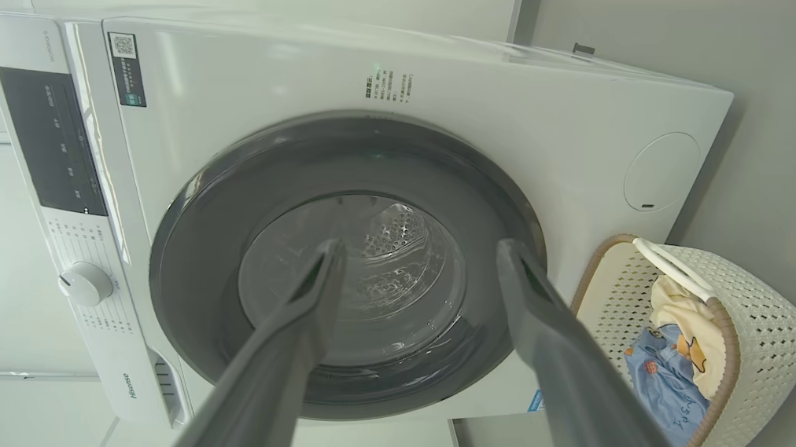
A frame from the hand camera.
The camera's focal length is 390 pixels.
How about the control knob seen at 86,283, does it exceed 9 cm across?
no
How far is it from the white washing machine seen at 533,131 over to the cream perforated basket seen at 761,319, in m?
It comes to 0.282 m.
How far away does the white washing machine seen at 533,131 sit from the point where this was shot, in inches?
I'd estimate 16.7 in.
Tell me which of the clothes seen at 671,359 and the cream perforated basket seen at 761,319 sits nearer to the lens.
Pretty sure it's the cream perforated basket.
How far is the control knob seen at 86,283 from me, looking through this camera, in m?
Roughly 0.438 m.
